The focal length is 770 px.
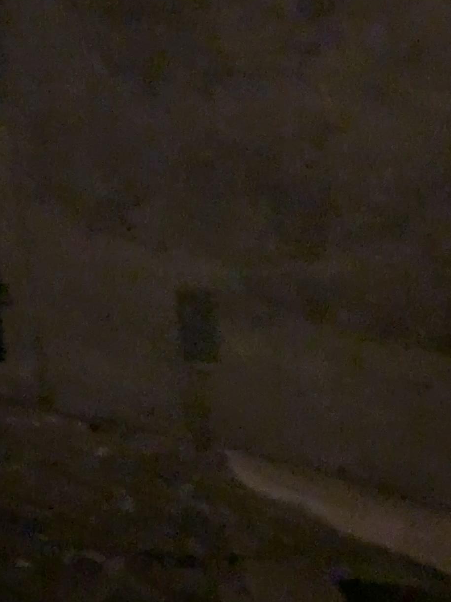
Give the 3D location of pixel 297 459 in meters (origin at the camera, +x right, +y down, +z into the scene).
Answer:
(0.29, 0.65, 3.15)

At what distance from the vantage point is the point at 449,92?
274 cm

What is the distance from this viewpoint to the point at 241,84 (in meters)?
2.86

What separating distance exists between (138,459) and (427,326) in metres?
1.23

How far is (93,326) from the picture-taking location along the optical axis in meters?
3.17

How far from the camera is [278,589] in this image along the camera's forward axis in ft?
7.60

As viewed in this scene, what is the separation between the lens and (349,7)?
108 inches

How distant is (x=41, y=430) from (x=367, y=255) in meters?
1.47

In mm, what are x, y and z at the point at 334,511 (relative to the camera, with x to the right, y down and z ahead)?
(405, 784, 2880)

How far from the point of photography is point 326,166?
288cm

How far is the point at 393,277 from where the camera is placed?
9.61 feet

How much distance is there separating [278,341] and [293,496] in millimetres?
601

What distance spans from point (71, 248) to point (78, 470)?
0.89 metres

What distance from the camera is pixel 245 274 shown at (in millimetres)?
3026

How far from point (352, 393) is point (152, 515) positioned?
937mm

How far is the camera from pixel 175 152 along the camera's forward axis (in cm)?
296

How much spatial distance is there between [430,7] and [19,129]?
159 centimetres

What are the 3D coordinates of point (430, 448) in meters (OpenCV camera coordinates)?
(0.80, 0.58, 3.05)
